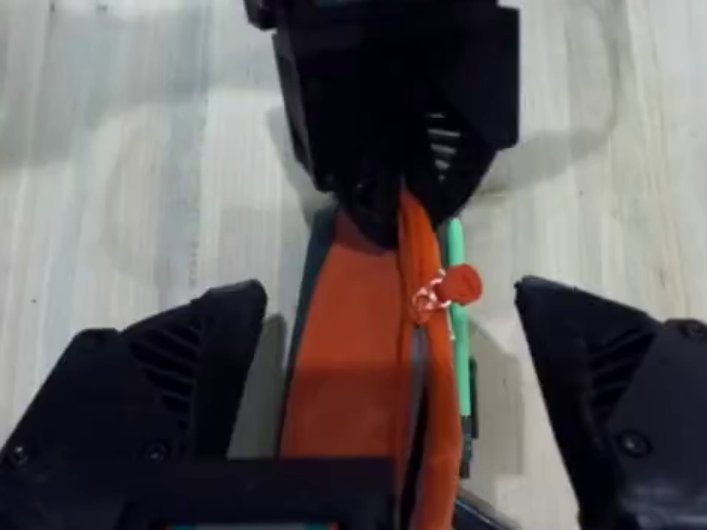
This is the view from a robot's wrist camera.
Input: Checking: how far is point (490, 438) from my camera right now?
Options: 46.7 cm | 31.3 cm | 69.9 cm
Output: 31.3 cm
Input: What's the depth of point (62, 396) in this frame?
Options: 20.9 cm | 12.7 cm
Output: 12.7 cm
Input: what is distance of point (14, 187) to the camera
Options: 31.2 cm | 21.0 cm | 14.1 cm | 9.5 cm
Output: 31.2 cm
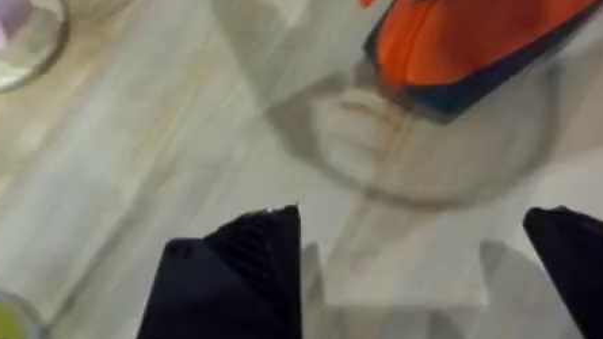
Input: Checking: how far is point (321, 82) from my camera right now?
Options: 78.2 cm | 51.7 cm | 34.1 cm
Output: 34.1 cm
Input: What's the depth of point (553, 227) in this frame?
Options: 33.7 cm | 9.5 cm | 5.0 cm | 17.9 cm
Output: 17.9 cm
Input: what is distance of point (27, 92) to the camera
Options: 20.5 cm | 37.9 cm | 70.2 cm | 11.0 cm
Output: 37.9 cm
